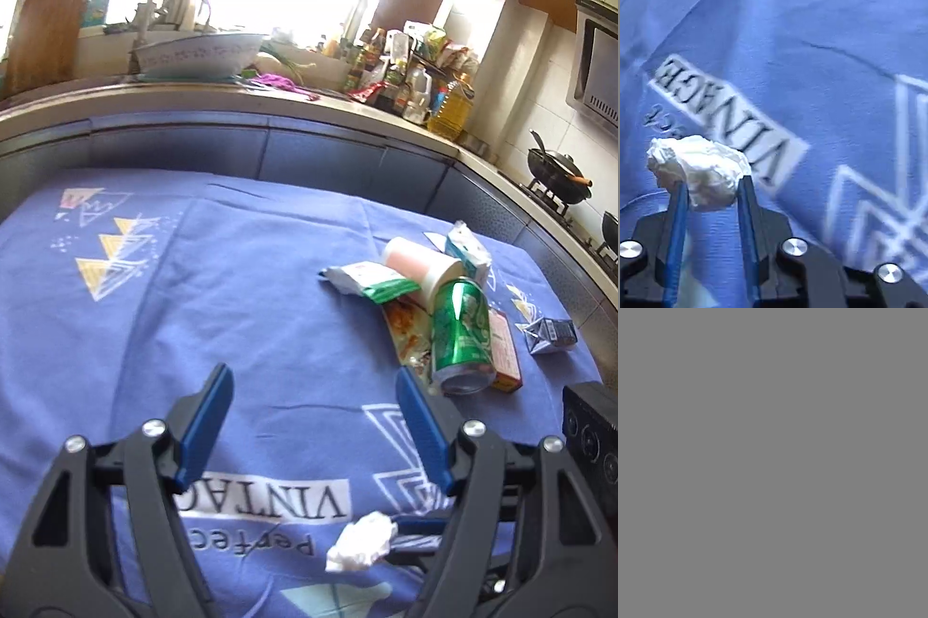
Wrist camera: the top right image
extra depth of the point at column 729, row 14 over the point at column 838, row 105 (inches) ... 3.2
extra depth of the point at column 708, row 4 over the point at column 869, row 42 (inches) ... 3.7
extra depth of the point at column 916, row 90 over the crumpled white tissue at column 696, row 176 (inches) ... 1.4
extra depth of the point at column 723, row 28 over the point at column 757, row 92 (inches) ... 1.8
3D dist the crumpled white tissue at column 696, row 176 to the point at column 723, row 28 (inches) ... 6.9
